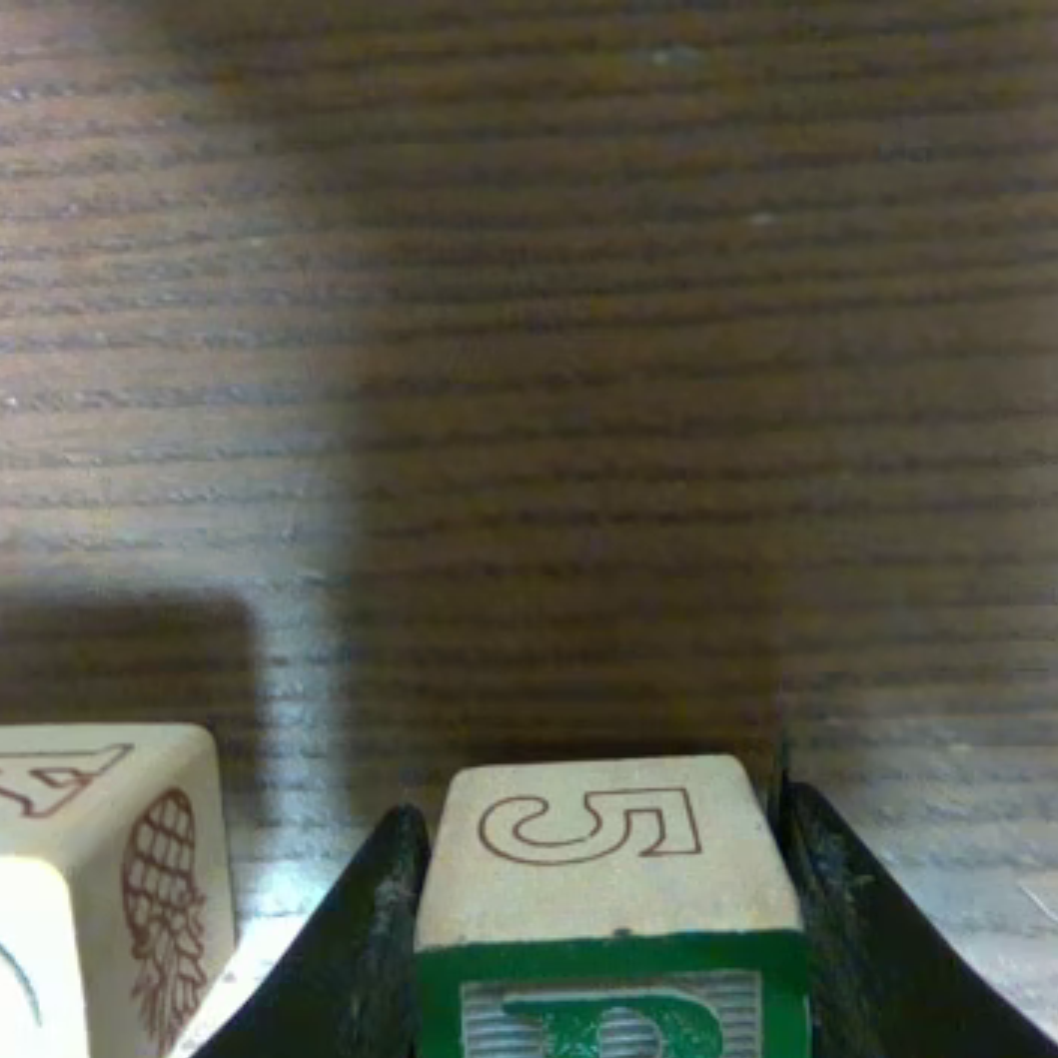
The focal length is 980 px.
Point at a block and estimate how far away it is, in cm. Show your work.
Pixel: (606, 912)
Endpoints: (421, 917), (798, 917)
Span in pixels = 798 − 421 = 377 px
Real span ≈ 2.9 cm
Depth = focal length × real span / span in pixels = 980 × 2.9 / 377 = 7.5 cm
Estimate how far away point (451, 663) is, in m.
0.10
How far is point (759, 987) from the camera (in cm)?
7.2
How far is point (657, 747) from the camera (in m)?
0.10
